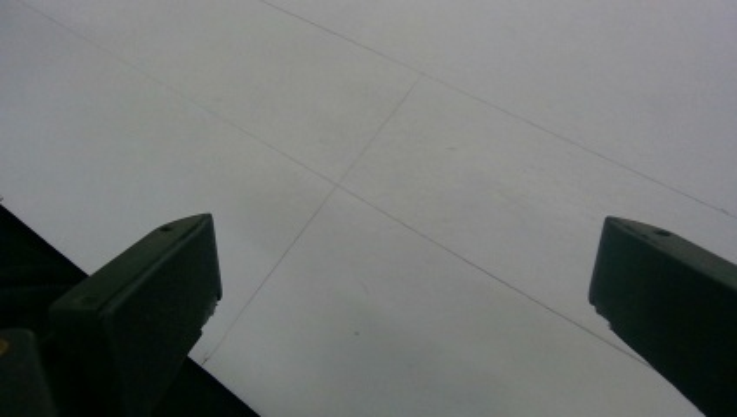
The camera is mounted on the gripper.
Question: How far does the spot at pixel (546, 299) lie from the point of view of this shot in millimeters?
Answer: 179 millimeters.

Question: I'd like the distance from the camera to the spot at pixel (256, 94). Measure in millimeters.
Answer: 233 millimeters.

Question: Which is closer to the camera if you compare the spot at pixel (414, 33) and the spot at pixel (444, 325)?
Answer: The spot at pixel (444, 325).

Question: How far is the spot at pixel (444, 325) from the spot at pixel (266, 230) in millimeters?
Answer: 101 millimeters.

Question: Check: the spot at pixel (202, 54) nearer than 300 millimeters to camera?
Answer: Yes.

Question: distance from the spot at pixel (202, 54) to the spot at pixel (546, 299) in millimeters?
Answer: 252 millimeters.

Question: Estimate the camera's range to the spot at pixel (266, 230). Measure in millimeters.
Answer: 198 millimeters.

